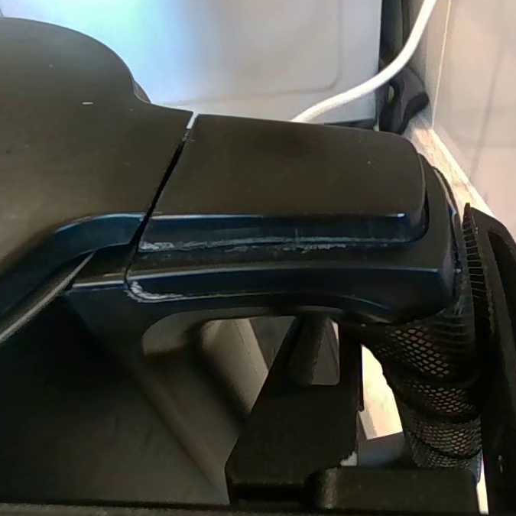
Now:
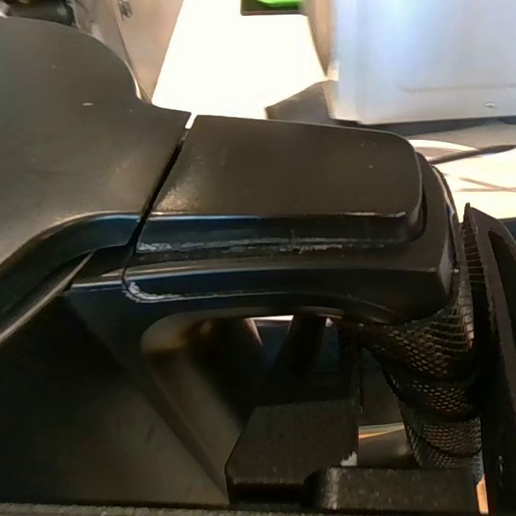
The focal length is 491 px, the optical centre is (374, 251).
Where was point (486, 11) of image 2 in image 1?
[174, 9]
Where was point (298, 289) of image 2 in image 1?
on the gripper
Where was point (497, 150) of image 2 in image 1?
hidden
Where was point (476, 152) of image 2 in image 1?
hidden
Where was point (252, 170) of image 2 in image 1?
on the gripper
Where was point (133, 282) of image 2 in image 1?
on the gripper
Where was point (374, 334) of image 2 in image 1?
on the gripper
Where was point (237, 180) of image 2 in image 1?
on the gripper
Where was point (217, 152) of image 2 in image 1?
on the gripper
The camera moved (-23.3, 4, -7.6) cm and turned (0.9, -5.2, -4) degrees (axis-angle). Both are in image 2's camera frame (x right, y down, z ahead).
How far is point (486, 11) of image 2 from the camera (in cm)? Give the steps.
Same point in image 1: (174, 9)
Lens distortion: small
Without the rotation = (174, 9) rotated by (-0.9, 5.2, 4) degrees = (242, 14)
Disparity in x = 242 - 486 = -244 px
Pixels from centre = 242 - 374 = -132 px
Depth = (focal length · move right - pixels from centre · move ahead) / disparity = (491 · (-23.3) - (-132) · (-7.6)) / (-244) = (-11440.3 - 1003.2) / (-244) = -12443.5 / (-244) = 51.0 cm
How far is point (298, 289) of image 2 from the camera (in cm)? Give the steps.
Same point in image 1: it moves with the camera, so can't triangulate
Depth by eye ≈ 8.3 cm
